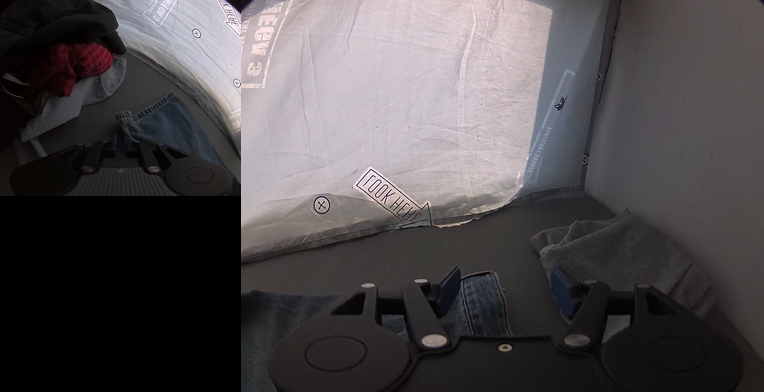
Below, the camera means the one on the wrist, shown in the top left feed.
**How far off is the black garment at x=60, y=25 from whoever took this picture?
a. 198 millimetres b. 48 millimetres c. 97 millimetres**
c

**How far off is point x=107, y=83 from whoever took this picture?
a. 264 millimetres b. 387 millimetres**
a

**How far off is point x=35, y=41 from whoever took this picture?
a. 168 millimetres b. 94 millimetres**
b

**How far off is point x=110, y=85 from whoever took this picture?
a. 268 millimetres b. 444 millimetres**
a

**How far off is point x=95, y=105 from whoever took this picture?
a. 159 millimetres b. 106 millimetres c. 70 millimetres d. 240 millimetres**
d

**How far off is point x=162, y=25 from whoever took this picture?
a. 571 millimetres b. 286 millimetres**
b

